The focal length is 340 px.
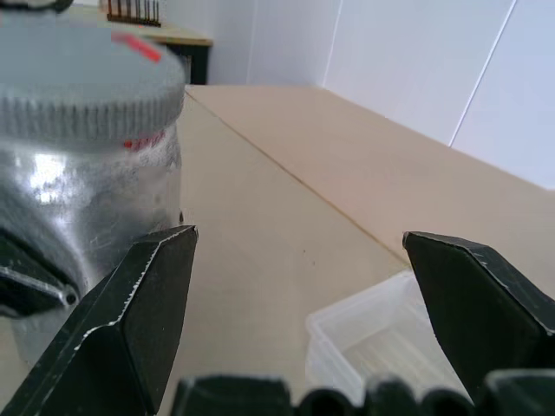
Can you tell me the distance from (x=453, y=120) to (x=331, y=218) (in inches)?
18.89

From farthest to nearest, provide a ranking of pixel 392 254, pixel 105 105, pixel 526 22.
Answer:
pixel 526 22, pixel 392 254, pixel 105 105

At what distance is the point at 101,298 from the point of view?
6.1 centimetres

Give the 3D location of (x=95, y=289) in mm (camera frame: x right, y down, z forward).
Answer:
(-33, 16, 63)

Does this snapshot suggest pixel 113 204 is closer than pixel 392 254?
Yes

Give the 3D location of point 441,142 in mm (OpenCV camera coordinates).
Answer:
(361, -135, 732)

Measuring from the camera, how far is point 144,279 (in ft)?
0.214

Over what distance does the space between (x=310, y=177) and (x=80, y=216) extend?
0.405 metres

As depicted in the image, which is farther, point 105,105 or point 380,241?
point 380,241

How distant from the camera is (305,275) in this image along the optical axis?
0.979 feet

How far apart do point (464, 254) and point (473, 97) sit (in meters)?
0.725

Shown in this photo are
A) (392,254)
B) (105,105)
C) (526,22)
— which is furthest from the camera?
(526,22)

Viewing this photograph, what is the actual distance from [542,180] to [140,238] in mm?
728

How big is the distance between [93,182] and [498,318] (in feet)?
0.287

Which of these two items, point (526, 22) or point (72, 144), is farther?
point (526, 22)

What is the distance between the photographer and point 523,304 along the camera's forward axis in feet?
0.199

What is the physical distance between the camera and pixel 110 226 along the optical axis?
81 millimetres

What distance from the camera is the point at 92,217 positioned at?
78 millimetres

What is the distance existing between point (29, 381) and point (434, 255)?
87 millimetres

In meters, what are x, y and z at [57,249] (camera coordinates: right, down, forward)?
(-0.050, 0.010, 0.079)

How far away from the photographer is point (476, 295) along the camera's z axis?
7.1 centimetres

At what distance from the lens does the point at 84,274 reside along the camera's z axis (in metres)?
0.082

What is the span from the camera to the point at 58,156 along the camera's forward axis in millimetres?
69
